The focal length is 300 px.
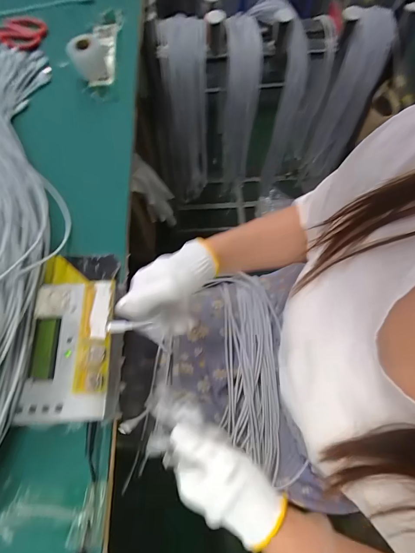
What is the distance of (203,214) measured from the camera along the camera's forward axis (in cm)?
122.0

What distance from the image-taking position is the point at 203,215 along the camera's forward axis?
1218mm

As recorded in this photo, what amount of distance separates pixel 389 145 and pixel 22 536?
1.544ft

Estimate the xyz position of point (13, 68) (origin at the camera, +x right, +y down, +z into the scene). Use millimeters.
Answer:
(-300, -321, 455)

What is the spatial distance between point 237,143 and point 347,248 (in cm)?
88.1

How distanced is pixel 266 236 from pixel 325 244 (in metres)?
0.121

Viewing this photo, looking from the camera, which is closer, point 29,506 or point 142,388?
point 29,506

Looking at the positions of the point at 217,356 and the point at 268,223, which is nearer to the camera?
the point at 268,223

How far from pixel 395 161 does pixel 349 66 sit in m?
0.575

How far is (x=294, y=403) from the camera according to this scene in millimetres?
309

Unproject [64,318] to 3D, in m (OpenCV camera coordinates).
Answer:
(-0.155, 0.046, 0.321)

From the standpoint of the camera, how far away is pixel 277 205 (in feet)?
3.907

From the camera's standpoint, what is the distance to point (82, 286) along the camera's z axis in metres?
0.335

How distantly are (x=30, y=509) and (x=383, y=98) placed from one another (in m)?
0.957

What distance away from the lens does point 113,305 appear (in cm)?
32.2

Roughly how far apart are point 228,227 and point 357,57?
69.8 centimetres

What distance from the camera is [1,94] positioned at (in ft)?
1.405

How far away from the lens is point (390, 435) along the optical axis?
0.210 meters

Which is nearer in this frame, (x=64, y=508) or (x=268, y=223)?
(x=64, y=508)

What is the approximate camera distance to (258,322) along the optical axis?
47.8 centimetres

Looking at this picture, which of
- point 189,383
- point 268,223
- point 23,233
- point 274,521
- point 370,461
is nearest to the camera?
point 370,461

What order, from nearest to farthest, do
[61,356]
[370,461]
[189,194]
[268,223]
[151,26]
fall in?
1. [370,461]
2. [61,356]
3. [268,223]
4. [151,26]
5. [189,194]

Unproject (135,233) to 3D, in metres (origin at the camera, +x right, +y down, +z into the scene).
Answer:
(-0.243, -0.146, 1.000)
